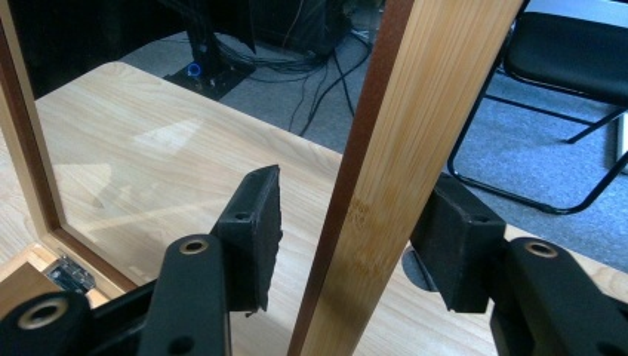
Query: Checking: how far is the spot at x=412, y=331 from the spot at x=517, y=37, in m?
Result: 0.963
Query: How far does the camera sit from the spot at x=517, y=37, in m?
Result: 0.903
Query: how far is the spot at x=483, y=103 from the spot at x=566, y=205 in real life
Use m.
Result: 0.544
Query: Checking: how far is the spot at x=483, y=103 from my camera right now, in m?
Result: 1.407
